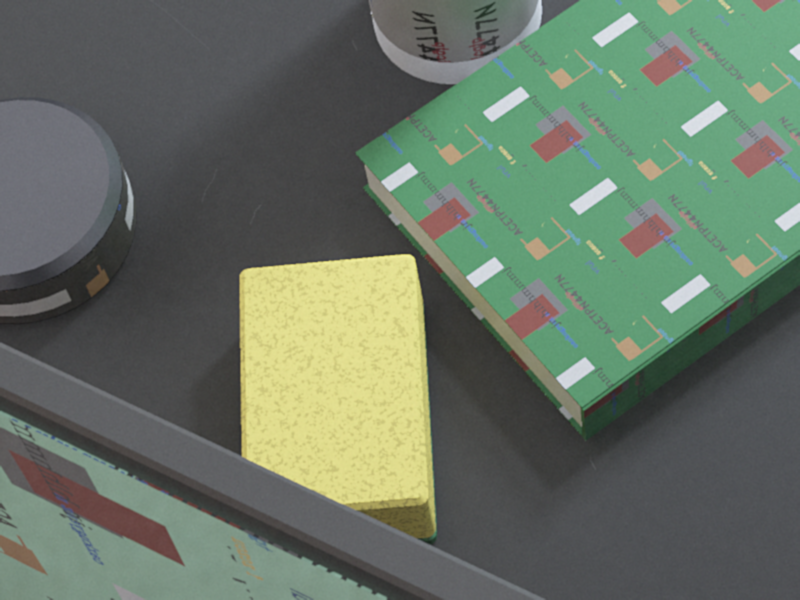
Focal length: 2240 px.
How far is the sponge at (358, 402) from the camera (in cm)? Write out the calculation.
True span ≈ 6.5 cm
Edge pixels: (242, 409), (428, 399)
Span in pixels = √((428 - 242)² + (409 - 399)²) = 186 px
Depth = focal length × true span / span in pixels = 2240 × 6.5 / 186 = 78.3 cm
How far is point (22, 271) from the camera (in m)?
0.825
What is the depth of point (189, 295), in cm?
85.3
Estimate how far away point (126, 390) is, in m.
0.837
